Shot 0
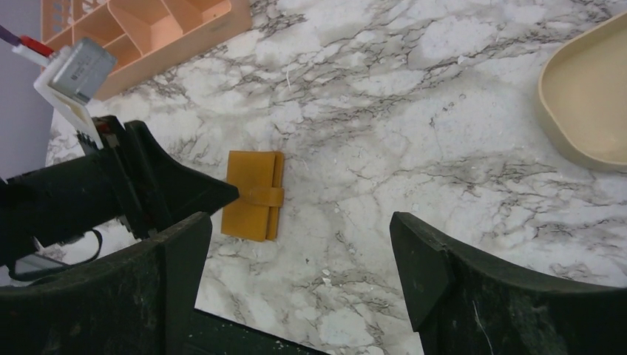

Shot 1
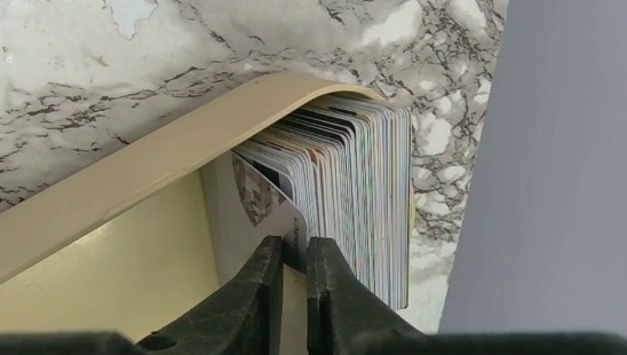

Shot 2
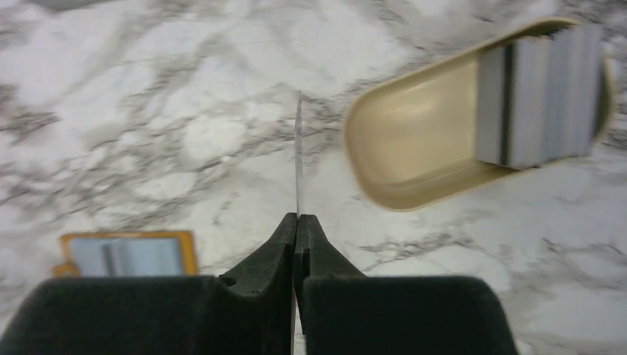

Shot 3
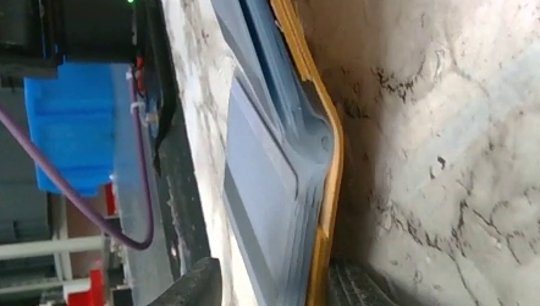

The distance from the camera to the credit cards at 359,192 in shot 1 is 6.3 inches.
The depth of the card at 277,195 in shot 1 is 5.8 inches.
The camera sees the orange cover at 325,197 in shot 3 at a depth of 5.2 inches.
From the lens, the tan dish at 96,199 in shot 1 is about 5.4 inches away.
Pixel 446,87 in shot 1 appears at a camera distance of 10.7 inches.
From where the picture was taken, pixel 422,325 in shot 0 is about 4.3 inches away.
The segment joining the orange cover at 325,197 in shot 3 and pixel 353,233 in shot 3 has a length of 0.8 inches.
